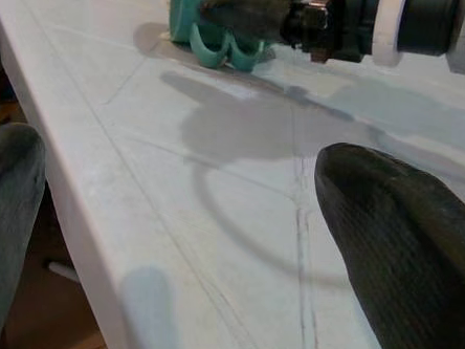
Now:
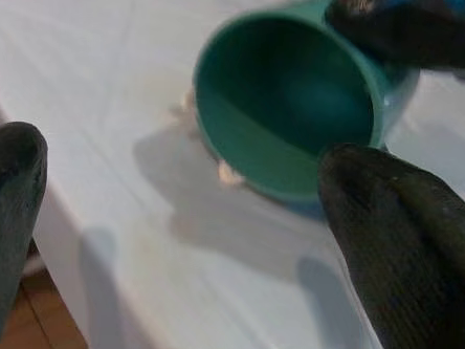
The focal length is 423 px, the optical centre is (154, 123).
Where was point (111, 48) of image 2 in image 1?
[141, 54]
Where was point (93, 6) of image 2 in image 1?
[137, 26]
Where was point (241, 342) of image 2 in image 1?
[174, 248]
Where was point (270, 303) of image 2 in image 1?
[214, 229]
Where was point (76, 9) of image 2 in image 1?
[121, 28]
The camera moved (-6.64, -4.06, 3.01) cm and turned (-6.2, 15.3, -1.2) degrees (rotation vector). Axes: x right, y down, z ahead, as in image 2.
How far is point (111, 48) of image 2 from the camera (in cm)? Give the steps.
In image 1: (141, 54)
Lens distortion: small
With the camera's turn undone = (141, 54) rotated by (6.2, -15.3, 1.2) degrees = (24, 0)
Disparity in x = 24 − 111 = -87 px
Pixels from centre = 24 − 154 = -130 px
Depth = (focal length × move right − pixels from centre × move ahead) ÷ disparity = (423 × (-6.64) − (-130) × 3.01) ÷ (-87) = (-2808.72 − (-391.3)) ÷ (-87) = -2417.42 ÷ (-87) = 27.8 cm
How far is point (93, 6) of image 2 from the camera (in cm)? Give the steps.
In image 1: (137, 26)
Lens distortion: small
With the camera's turn undone = (137, 26) rotated by (6.2, -15.3, 1.2) degrees = (20, -32)
Disparity in x = 20 − 93 = -73 px
Pixels from centre = 20 − 154 = -134 px
Depth = (focal length × move right − pixels from centre × move ahead) ÷ disparity = (423 × (-6.64) − (-134) × 3.01) ÷ (-73) = (-2808.72 − (-403.34)) ÷ (-73) = -2405.38 ÷ (-73) = 33.0 cm
